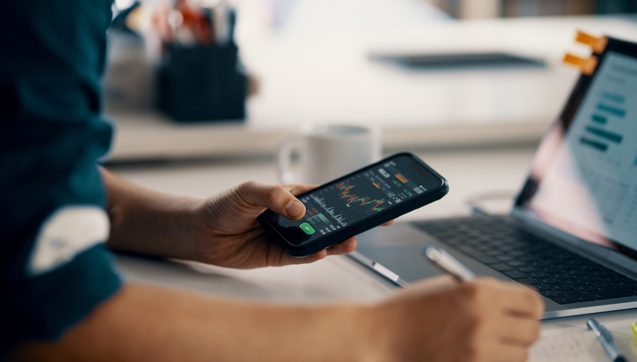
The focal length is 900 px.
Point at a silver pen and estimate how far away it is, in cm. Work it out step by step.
Location: (447, 262)
Opposite edges: (421, 246), (472, 280)
Size in pixels = sqrt((472 - 421)**2 + (280 - 246)**2) = 61 px
Physical size ~ 4.2 cm
Depth = focal length * physical size / size in pixels = 900 * 4.2 / 61 = 62.0 cm
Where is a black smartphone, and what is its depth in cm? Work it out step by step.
Location: (357, 204)
Opposite edges: (275, 237), (435, 172)
Size in pixels = sqrt((435 - 275)**2 + (237 - 172)**2) = 173 px
Physical size ~ 15.1 cm
Depth = focal length * physical size / size in pixels = 900 * 15.1 / 173 = 78.6 cm
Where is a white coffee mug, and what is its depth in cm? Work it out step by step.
Location: (329, 151)
Opposite edges: (278, 164), (379, 140)
Size in pixels = sqrt((379 - 278)**2 + (164 - 140)**2) = 104 px
Physical size ~ 11.0 cm
Depth = focal length * physical size / size in pixels = 900 * 11.0 / 104 = 95.2 cm
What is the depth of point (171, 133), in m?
1.153
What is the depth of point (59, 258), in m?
0.577
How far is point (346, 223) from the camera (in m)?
0.764
